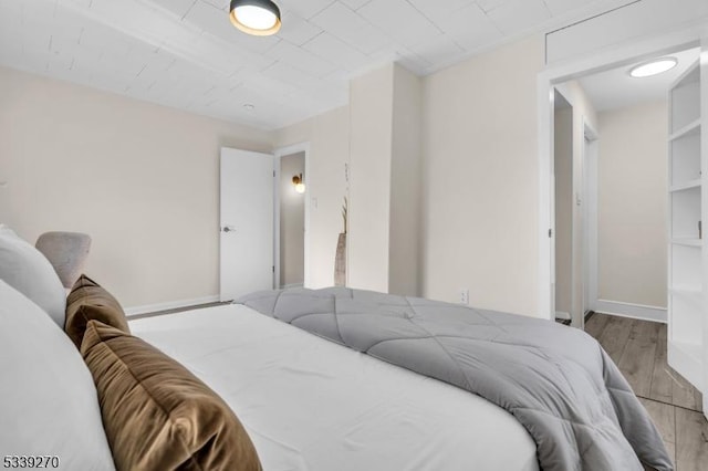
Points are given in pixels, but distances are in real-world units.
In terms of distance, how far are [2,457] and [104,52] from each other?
344 centimetres

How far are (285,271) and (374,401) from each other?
457cm

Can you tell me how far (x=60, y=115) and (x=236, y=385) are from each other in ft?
12.7

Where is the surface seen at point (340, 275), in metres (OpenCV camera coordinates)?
(-0.15, 0.45, 3.80)

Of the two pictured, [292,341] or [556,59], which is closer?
[292,341]

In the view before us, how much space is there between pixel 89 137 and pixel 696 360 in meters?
5.37

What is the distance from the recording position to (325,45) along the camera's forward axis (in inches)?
106

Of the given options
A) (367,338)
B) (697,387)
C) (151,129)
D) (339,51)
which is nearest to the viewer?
(367,338)

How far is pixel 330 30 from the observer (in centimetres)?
250

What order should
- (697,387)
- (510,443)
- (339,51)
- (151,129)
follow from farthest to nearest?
(151,129), (339,51), (697,387), (510,443)

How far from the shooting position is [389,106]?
2.92 m

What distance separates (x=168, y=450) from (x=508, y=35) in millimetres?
3099

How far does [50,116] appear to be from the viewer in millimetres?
3268

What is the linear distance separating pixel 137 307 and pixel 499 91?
4.21m

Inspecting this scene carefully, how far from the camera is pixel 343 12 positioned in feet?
7.52

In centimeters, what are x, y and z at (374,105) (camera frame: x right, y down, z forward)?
(18, -116, 304)

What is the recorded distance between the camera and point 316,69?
10.2ft

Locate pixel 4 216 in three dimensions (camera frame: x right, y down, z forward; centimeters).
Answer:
(-313, -17, 305)

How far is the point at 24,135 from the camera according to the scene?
10.3 feet

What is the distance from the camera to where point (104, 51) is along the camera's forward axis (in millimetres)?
2762

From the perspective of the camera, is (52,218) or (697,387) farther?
(52,218)

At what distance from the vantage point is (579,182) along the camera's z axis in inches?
137

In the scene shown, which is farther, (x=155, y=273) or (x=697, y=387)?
(x=155, y=273)
